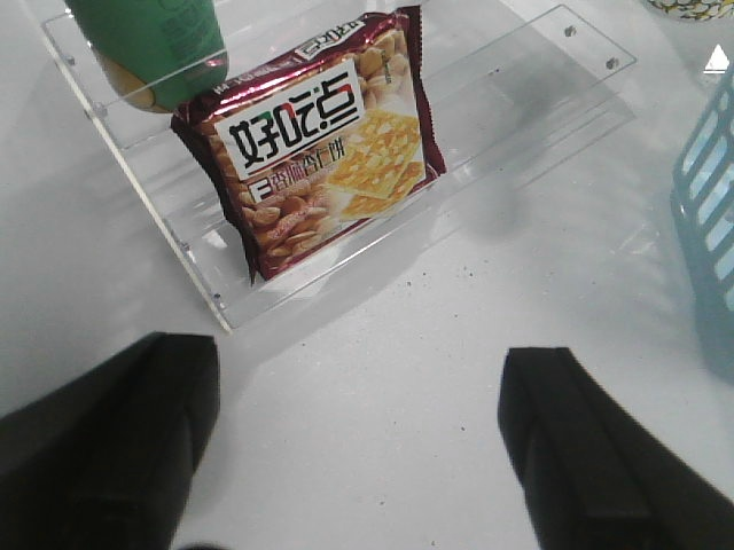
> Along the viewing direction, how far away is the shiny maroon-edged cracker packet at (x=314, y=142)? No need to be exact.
Approximately 0.30 m.
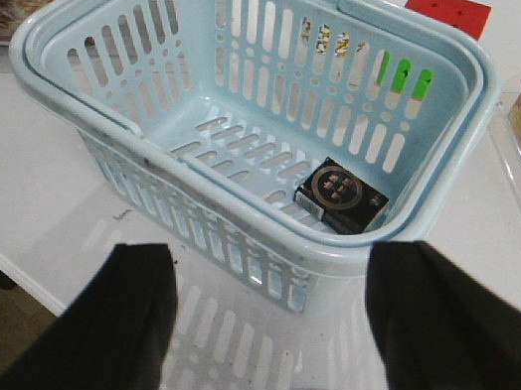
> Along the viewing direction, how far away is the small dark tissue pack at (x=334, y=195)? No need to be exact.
Approximately 0.46 m.
